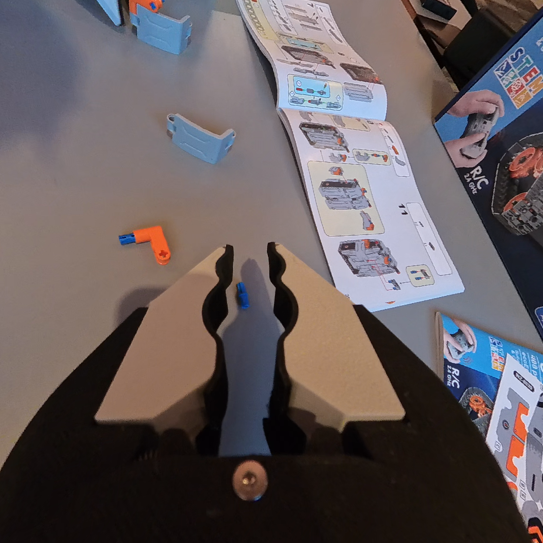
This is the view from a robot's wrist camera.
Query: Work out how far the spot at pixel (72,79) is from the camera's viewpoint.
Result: 19.7 cm
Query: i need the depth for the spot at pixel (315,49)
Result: 30.1 cm
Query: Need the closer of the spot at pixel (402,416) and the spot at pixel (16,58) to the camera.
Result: the spot at pixel (402,416)
